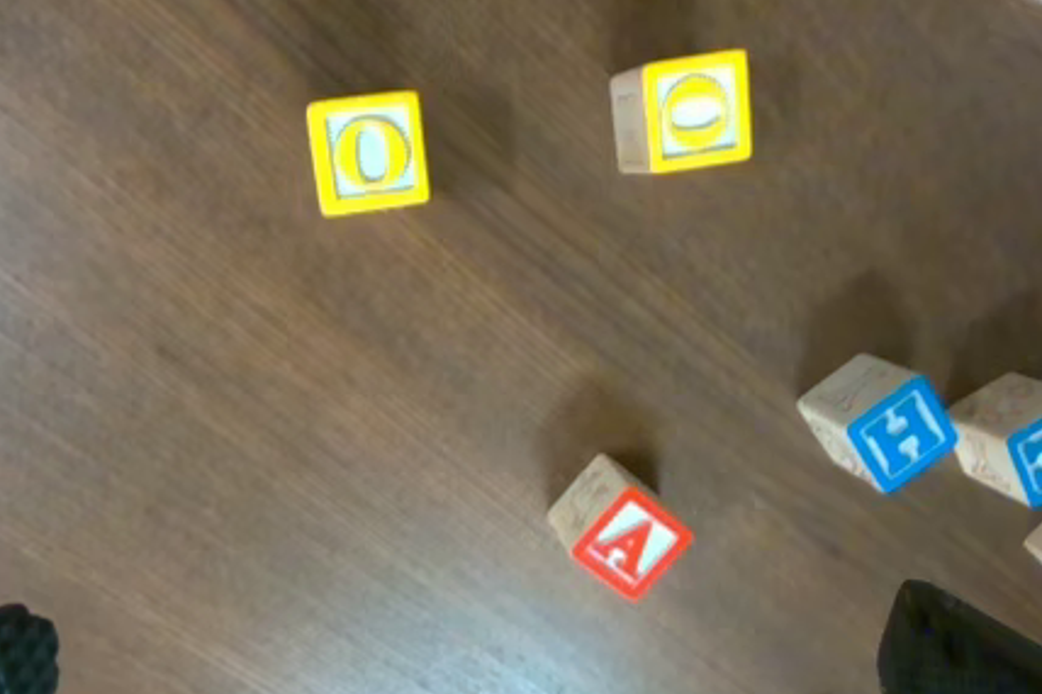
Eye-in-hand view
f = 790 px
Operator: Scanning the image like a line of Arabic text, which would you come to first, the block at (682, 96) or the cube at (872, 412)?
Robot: the cube
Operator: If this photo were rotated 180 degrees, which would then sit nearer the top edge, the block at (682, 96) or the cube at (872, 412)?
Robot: the cube
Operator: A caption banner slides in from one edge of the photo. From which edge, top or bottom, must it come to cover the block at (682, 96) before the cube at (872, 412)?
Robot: top
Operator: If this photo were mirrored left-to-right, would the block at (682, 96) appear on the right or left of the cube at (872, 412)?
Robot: right
